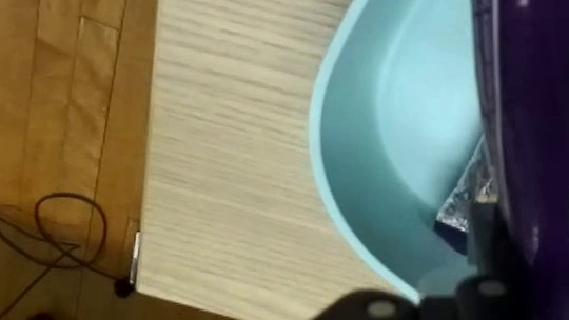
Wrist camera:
[request] I'd like the distance from the camera to the point at <378, 130>. Give it in centimetres.
[reply] 24.5 cm.
[request] Any idea how far the point at <84, 94> is from the purple bar at <541, 41>, in centimetres?
[reply] 107.3 cm.
[request] What's the distance to the purple bar at <541, 41> from the camera position, in centimetres?
[reply] 11.9 cm.
